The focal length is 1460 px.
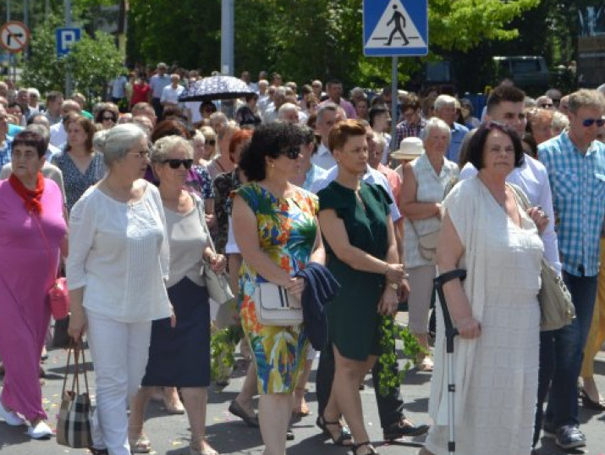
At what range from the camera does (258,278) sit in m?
7.16

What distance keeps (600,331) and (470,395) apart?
9.99 ft

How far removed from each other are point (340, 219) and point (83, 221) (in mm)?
1409

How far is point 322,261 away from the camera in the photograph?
7.25 metres

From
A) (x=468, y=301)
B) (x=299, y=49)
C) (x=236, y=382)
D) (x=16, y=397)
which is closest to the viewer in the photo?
(x=468, y=301)

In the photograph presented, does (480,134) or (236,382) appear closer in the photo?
(480,134)

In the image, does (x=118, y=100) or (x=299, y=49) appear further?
(x=118, y=100)

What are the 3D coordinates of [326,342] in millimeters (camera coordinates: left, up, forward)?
(-123, -597, 7587)

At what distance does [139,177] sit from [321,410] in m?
1.99

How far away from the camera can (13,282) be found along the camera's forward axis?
8759 mm

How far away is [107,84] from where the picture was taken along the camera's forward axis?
32.2 m

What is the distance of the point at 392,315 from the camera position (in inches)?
318

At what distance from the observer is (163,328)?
8127 mm

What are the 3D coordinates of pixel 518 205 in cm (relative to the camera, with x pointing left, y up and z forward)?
(-104, 11, 703)

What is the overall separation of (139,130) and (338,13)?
2053cm

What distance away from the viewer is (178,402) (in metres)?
9.49

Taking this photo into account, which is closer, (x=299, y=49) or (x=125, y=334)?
(x=125, y=334)

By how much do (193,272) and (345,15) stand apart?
20.1 meters

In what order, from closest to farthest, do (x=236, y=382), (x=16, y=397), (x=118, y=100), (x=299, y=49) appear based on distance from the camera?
1. (x=16, y=397)
2. (x=236, y=382)
3. (x=299, y=49)
4. (x=118, y=100)

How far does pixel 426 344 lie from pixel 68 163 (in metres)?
3.20

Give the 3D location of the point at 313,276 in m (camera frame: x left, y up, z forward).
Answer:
(-0.05, -0.24, 7.06)

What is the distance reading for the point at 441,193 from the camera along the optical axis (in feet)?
33.4

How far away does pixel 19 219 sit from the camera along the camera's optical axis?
28.8ft
